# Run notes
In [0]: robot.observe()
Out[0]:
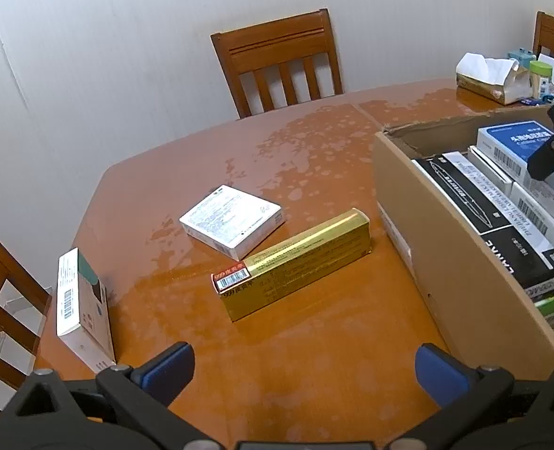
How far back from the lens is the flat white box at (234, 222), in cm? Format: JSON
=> {"answer_cm": 35.3}
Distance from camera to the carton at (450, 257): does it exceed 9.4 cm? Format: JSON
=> {"answer": true}
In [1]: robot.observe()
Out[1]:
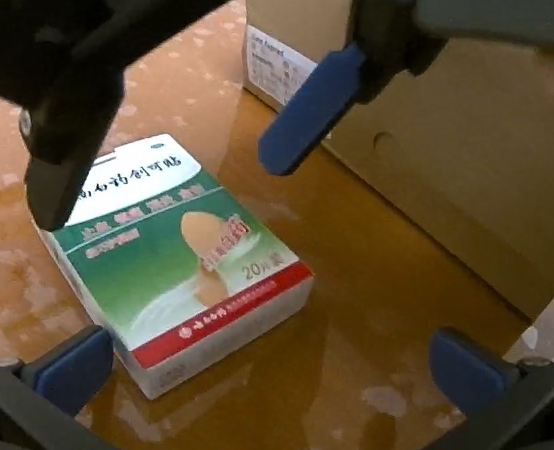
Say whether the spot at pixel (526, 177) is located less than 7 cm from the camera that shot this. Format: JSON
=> {"answer": false}
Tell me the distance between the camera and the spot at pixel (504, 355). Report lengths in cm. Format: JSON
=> {"answer_cm": 19.6}
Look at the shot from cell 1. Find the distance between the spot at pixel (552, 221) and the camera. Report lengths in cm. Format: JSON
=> {"answer_cm": 17.3}
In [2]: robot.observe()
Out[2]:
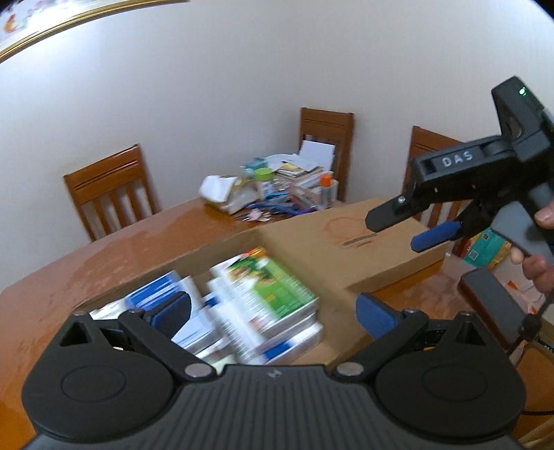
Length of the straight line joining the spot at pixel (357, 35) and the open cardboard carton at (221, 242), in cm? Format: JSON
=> {"answer_cm": 116.4}
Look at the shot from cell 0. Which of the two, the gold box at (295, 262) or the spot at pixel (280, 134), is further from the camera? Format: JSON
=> {"answer": "spot at pixel (280, 134)"}
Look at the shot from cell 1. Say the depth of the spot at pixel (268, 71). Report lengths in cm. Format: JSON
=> {"answer_cm": 27.9}
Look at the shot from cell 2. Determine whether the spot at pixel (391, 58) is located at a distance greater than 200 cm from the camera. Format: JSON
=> {"answer": false}
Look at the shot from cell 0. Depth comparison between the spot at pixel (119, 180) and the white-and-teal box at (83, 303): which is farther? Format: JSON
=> {"answer": "spot at pixel (119, 180)"}
